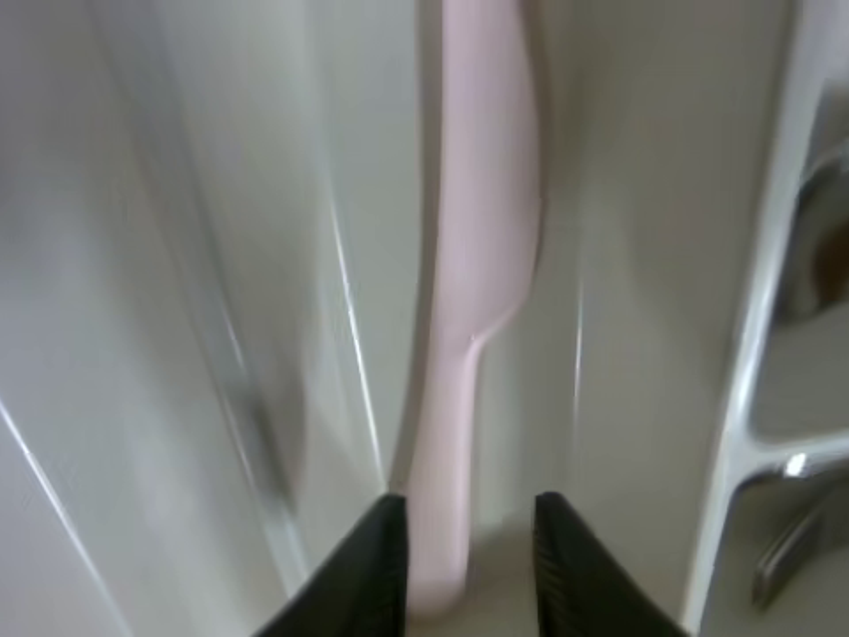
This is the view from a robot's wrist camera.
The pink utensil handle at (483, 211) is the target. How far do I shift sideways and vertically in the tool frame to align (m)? right by 0.002, then up by 0.038
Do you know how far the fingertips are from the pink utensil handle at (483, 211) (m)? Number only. 0.065
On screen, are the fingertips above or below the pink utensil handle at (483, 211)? below
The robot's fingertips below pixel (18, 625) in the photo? no
